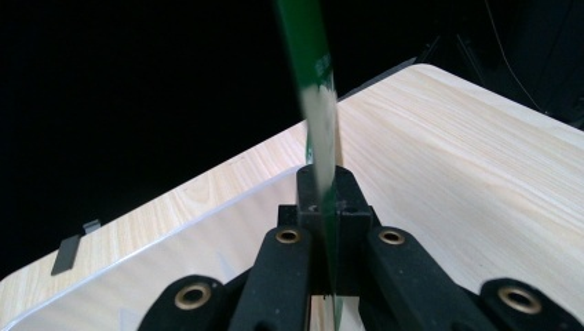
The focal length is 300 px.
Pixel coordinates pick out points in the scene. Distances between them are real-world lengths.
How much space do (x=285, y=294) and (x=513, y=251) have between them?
9.89 inches

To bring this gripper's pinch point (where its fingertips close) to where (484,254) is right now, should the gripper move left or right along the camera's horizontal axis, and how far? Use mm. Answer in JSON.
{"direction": "right", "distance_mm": 142}

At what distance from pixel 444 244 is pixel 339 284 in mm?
203

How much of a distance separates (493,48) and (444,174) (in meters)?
1.07

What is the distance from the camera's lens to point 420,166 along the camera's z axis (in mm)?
306

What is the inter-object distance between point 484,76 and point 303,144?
3.701ft

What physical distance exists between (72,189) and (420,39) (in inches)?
50.33

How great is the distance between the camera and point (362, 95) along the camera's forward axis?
1.333 ft

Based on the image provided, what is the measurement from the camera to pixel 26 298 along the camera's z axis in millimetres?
304

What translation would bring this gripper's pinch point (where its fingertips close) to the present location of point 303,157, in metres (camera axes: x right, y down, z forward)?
(0.005, -0.015, 0.236)

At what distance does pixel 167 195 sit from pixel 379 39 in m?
0.99

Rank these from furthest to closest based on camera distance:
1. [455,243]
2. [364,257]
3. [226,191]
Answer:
[226,191] > [455,243] > [364,257]

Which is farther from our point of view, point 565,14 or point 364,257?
point 565,14

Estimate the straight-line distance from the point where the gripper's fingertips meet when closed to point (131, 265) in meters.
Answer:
0.15

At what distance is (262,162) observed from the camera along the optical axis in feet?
1.18

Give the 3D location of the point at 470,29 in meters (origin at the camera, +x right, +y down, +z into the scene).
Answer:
(0.659, -0.500, 1.095)

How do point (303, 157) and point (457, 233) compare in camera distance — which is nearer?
point (457, 233)

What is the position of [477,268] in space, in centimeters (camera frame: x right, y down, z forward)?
(14.2, 7.9, 22.8)

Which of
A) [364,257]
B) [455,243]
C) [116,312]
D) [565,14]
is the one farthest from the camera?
[565,14]

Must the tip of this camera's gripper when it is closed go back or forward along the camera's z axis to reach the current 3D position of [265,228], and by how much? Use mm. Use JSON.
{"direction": "forward", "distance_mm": 122}

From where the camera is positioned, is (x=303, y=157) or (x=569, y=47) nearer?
(x=303, y=157)

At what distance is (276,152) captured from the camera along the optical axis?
1.198 feet

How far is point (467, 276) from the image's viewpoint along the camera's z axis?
22.6cm

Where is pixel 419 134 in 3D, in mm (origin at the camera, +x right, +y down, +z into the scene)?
(143, -35, 335)

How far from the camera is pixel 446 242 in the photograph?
247 mm

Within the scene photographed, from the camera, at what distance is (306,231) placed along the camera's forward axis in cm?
7.3

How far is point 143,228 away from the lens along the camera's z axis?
0.33m
